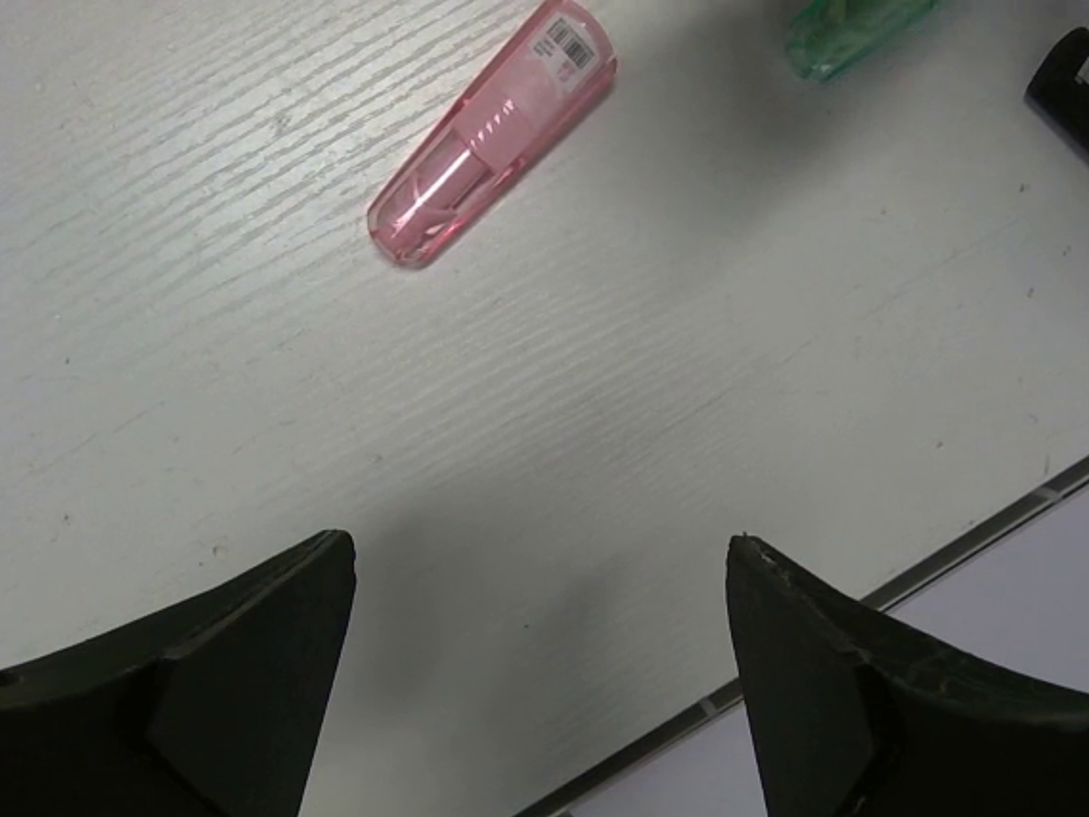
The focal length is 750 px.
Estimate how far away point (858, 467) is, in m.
0.26
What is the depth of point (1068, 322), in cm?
26.3
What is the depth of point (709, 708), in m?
0.27
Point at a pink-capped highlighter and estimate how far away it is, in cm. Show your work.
Position in the image: (554, 67)
Edges: (455, 104), (526, 168)
Size in the image = sqrt((526 - 455)^2 + (168 - 104)^2) = 96 px
Actual size ≈ 2.5 cm
Distance = focal length * actual size / size in the image = 750 * 2.5 / 96 = 19.5 cm
